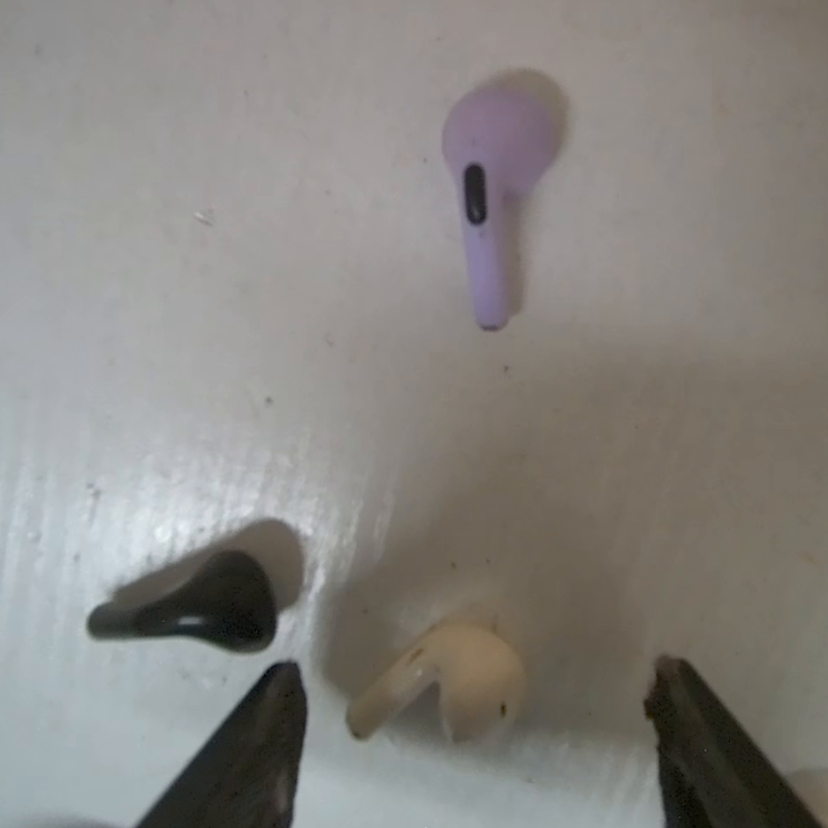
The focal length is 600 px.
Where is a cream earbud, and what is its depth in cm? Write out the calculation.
Position in the image: (460, 657)
Opposite edges: (376, 679), (526, 683)
Apparent size = sqrt((526 - 376)^2 + (683 - 679)^2) = 150 px
True size ≈ 2.7 cm
Depth = focal length * true size / apparent size = 600 * 2.7 / 150 = 10.8 cm
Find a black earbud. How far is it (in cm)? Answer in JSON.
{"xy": [219, 610], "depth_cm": 9.3}
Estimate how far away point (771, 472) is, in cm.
10.1
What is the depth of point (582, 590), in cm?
10.4
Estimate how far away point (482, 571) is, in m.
0.104
